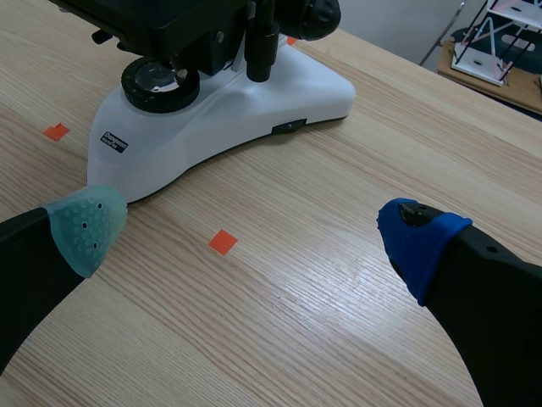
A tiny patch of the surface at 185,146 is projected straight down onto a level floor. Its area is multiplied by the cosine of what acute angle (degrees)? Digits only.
85
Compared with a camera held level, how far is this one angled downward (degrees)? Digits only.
59
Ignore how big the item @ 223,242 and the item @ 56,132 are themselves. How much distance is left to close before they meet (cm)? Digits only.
19.4
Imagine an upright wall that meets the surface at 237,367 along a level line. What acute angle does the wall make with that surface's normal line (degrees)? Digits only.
0
